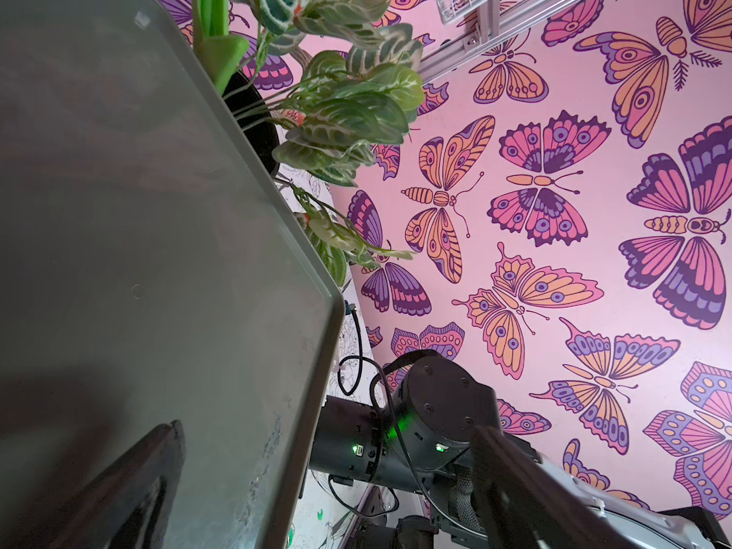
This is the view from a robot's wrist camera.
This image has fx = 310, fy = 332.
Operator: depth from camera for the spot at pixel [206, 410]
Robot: 117 millimetres
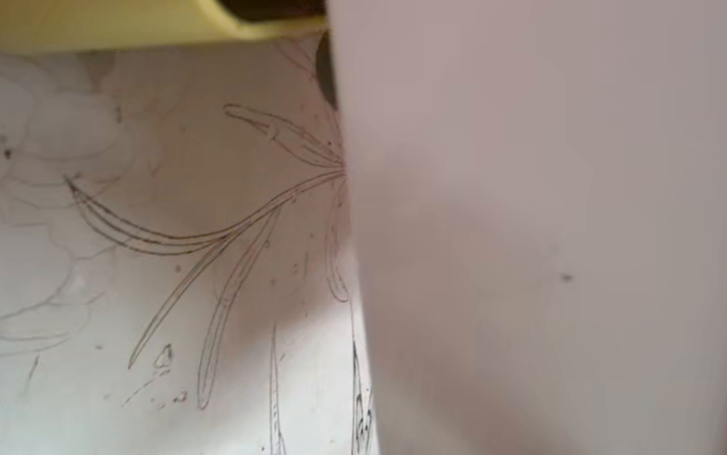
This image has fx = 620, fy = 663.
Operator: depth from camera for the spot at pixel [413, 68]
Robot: 79 millimetres
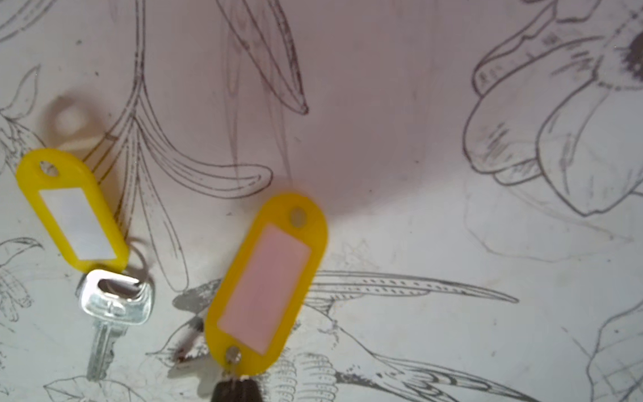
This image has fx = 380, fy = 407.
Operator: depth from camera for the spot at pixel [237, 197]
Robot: 114 millimetres
